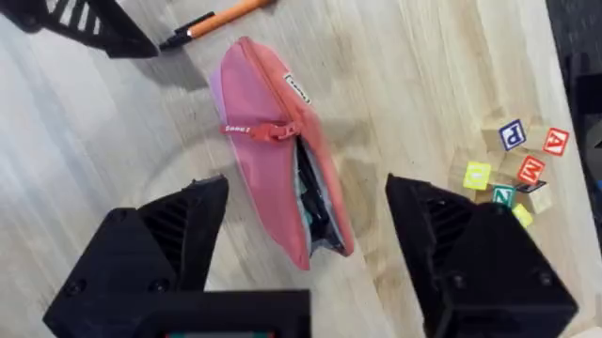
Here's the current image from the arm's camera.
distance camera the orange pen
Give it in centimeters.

34.3 centimetres

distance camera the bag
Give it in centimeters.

28.6 centimetres

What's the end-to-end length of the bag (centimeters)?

22.0 centimetres

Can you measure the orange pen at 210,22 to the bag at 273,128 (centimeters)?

14.3 centimetres

